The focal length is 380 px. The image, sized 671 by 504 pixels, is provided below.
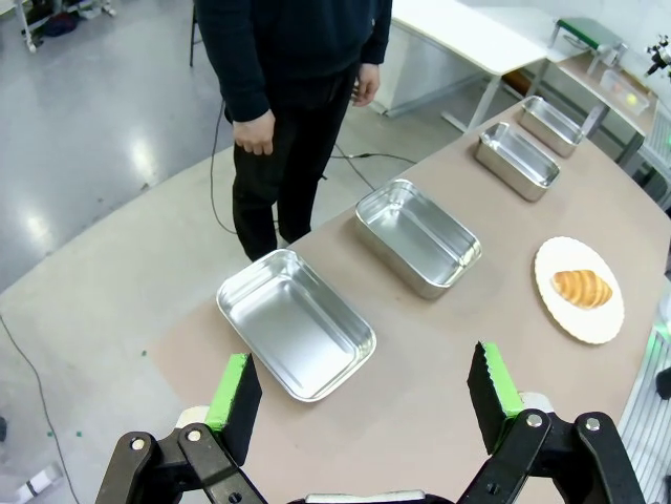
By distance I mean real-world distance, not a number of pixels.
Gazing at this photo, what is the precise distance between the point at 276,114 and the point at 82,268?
1.202m

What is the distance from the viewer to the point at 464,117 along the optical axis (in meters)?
2.410

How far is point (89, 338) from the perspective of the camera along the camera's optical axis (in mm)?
1266

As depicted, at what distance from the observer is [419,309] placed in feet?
1.788

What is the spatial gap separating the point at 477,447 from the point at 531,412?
42.8 cm

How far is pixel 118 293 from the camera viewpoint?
4.584ft

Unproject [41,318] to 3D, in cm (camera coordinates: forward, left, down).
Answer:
(126.0, 124.9, 25.8)

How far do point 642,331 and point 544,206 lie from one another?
0.342 m

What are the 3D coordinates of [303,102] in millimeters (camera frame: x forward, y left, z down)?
(819, 74, -354)

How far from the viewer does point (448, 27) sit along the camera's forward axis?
52.95 inches

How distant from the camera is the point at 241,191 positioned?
111.8 cm

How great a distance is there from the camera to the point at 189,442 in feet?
0.286

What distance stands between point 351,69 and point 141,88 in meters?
1.998

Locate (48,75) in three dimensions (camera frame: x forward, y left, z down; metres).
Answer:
(2.212, 2.348, -1.493)

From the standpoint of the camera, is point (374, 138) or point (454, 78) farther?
point (454, 78)

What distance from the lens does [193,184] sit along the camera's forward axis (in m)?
1.759

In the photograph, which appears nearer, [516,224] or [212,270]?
[516,224]

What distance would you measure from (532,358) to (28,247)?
2024 millimetres

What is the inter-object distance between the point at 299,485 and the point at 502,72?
1326 mm

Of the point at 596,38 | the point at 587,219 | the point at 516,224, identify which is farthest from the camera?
the point at 596,38

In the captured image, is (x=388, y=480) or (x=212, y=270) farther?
(x=212, y=270)

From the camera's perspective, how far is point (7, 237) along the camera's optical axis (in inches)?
56.12

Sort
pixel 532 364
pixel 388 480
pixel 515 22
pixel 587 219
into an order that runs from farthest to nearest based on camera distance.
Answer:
1. pixel 515 22
2. pixel 587 219
3. pixel 532 364
4. pixel 388 480
